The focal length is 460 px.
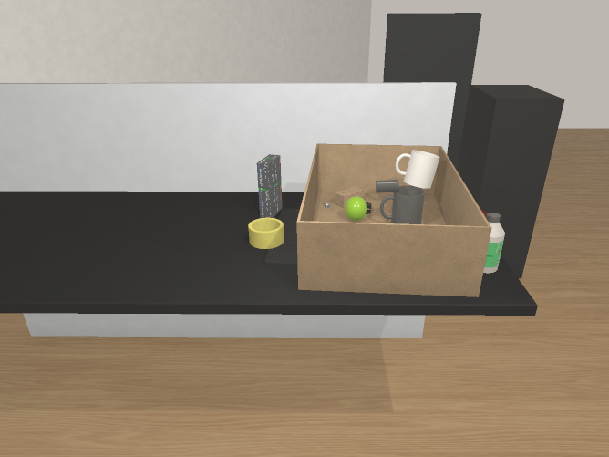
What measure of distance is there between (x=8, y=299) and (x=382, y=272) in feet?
2.704

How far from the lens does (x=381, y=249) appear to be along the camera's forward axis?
972 mm

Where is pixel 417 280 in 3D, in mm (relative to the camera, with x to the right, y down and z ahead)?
(247, 114, 997)

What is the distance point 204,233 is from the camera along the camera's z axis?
1.302 meters

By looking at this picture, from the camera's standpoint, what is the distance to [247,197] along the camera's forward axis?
1539 mm

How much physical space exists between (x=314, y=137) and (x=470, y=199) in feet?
2.543

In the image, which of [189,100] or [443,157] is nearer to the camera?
[443,157]

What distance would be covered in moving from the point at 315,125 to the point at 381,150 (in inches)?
12.45

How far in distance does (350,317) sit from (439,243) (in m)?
1.174

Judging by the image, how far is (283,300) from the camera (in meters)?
0.999

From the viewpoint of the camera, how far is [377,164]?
150.4 cm

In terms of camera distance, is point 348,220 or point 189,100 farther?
point 189,100

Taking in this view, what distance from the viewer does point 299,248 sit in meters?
0.990

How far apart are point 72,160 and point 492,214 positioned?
1521mm

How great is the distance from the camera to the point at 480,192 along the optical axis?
2326 mm

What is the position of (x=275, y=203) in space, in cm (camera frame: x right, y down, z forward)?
(-8.6, -7.5, 139.5)

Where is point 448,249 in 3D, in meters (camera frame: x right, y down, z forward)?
(0.303, 0.044, 0.957)

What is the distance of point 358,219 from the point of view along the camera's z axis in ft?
4.384

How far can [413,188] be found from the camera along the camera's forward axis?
132.1cm

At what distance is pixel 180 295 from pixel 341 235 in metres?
0.382
